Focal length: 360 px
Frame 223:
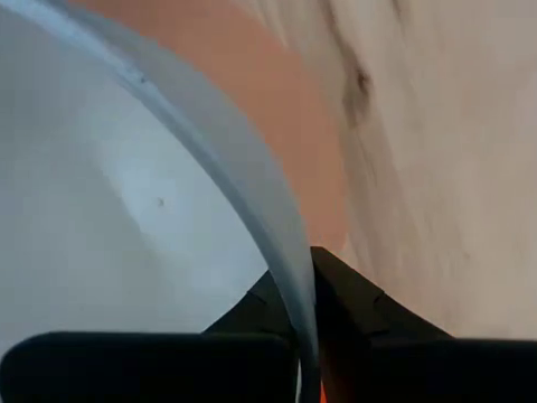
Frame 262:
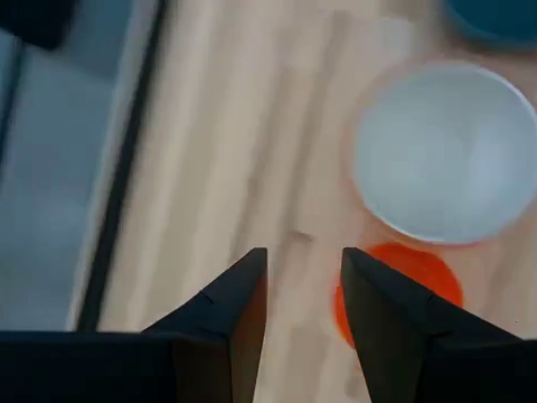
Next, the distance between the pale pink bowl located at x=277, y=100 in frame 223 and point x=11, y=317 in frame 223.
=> 5.9 inches
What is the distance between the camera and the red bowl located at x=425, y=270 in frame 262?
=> 14.0 inches
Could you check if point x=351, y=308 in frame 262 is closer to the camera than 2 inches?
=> no
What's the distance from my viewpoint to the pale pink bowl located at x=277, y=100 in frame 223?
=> 7.4 inches
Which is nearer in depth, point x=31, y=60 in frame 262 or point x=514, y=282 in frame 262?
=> point x=514, y=282 in frame 262
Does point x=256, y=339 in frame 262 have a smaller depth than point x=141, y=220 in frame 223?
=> yes
